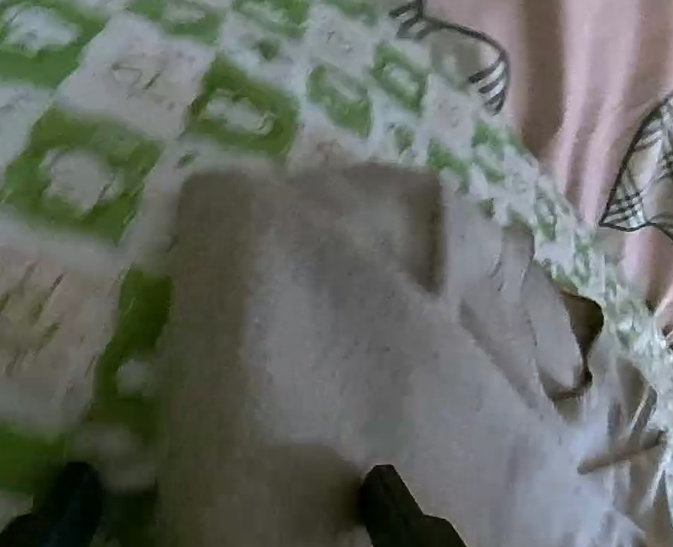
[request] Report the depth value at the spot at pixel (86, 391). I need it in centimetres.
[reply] About 9.9 centimetres from the camera.
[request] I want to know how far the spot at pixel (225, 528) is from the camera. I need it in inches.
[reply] Estimated at 3.7 inches.
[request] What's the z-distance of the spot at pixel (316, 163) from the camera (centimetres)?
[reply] The depth is 18.3 centimetres.
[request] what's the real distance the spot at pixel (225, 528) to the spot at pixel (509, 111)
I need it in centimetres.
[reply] Somewhere around 35.5 centimetres.
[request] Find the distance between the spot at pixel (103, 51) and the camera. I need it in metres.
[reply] Its depth is about 0.138 metres.
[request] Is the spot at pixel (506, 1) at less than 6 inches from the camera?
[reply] Nope.
